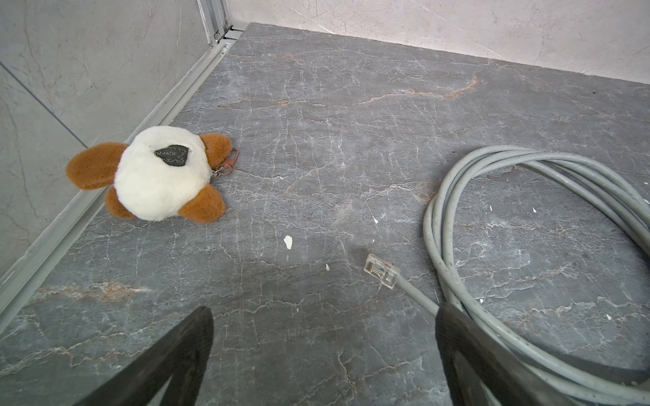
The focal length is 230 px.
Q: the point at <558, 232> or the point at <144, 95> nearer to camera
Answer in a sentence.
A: The point at <558, 232> sits closer.
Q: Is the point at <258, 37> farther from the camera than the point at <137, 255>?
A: Yes.
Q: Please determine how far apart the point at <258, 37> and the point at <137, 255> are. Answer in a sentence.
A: They're about 333 millimeters apart.
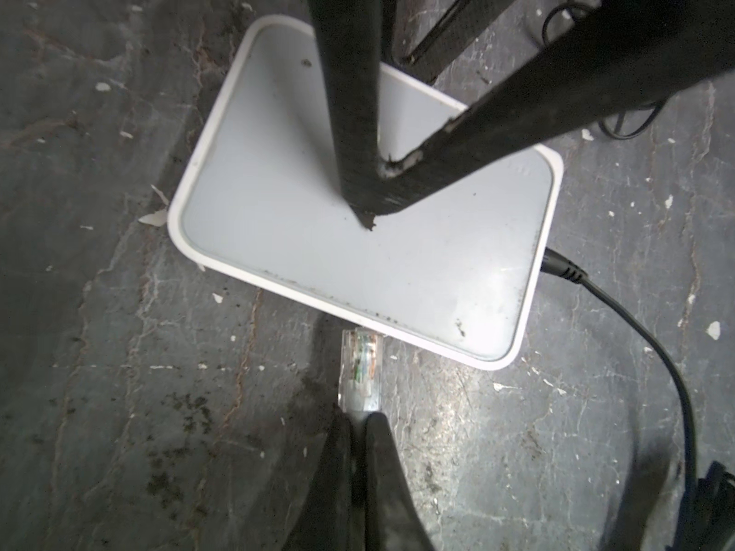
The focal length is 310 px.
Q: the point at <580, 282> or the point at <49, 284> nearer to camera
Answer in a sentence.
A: The point at <49, 284> sits closer.
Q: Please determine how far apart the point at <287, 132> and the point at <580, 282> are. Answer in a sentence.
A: They're about 122 millimeters apart.
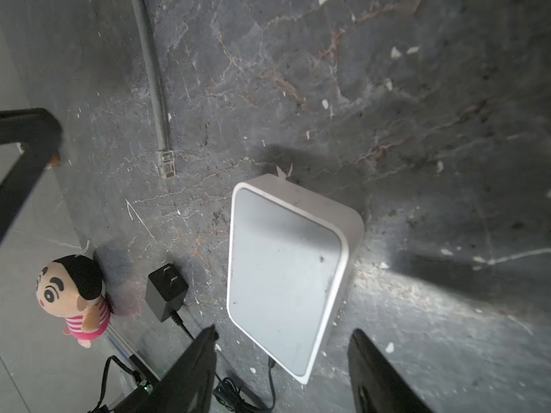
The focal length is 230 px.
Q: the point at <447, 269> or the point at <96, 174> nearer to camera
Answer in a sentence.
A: The point at <447, 269> sits closer.
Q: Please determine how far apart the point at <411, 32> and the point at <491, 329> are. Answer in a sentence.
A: They're about 111 millimeters apart.
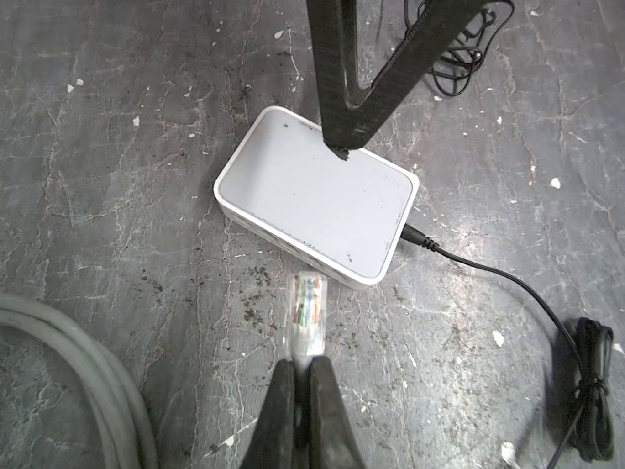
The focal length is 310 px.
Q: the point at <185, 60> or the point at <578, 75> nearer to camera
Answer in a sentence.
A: The point at <185, 60> sits closer.
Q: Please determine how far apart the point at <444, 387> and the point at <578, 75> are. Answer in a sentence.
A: They're about 256 millimeters apart.
